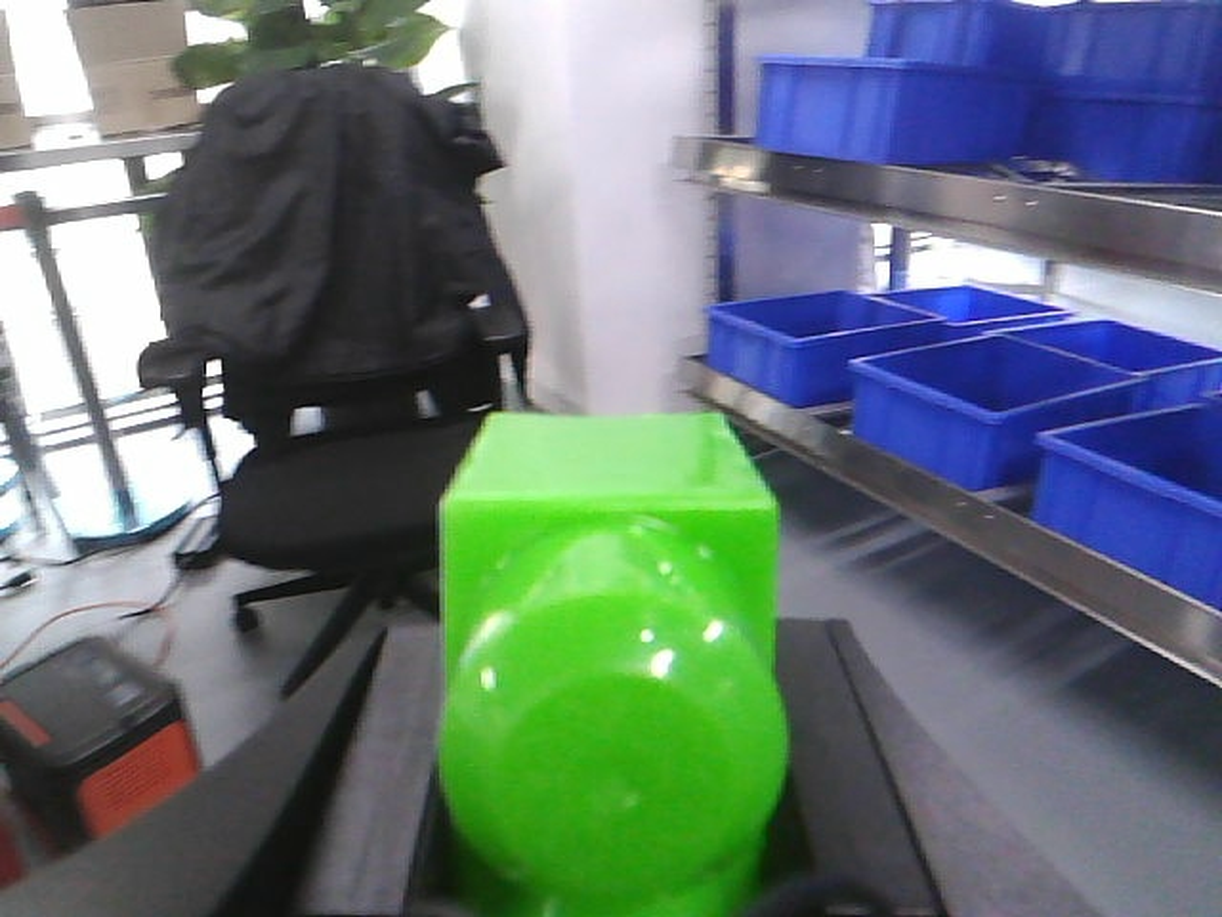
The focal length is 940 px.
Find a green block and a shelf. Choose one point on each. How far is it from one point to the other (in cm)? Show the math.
Green block: pixel (608, 554), depth: about 8.6 cm
Shelf: pixel (917, 501), depth: about 173.9 cm
Difference in the image plane: about 62.3 cm
Depth difference = 173.9 - 8.6 = 165.3 cm
Total distance = sqrt(difference in the image plane^2 + depth difference^2) = sqrt(62.3^2 + 165.3^2) = 176.7 cm
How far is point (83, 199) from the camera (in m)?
2.39
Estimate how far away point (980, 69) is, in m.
1.69
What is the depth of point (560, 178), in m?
2.29
